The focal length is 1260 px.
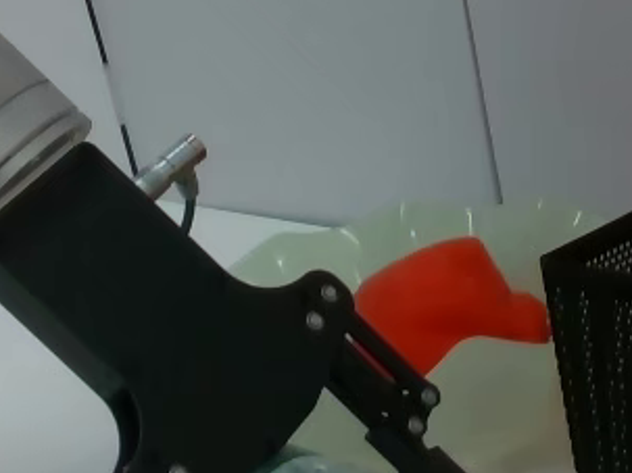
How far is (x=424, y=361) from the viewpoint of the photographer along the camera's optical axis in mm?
536

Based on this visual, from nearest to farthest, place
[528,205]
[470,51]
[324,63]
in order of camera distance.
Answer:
[528,205]
[470,51]
[324,63]

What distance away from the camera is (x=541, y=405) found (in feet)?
1.596

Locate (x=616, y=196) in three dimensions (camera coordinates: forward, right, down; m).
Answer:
(0.649, 0.155, -0.020)

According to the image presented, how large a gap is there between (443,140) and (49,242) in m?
0.445

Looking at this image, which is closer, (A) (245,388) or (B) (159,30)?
(A) (245,388)

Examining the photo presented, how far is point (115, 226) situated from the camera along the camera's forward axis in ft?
1.056

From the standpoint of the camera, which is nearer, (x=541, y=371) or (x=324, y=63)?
(x=541, y=371)

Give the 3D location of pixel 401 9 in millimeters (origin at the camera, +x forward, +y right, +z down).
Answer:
(724, 49, -131)

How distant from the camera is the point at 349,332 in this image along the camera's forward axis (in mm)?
355

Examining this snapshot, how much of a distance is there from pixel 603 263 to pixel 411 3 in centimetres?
34.5

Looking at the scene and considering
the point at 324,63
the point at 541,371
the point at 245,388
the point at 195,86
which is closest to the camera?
the point at 245,388

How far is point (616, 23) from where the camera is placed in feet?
2.004

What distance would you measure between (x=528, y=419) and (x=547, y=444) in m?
0.016

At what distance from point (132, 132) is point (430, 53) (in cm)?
36.1

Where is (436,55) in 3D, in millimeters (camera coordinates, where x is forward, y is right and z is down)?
(715, 69, -103)

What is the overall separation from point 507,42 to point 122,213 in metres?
0.391

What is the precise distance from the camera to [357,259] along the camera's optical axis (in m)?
0.637

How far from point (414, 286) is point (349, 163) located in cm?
27.5

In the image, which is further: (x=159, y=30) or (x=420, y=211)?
(x=159, y=30)

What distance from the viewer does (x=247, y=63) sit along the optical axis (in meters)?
0.859

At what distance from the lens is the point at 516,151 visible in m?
0.694

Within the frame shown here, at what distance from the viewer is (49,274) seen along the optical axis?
31.5 centimetres
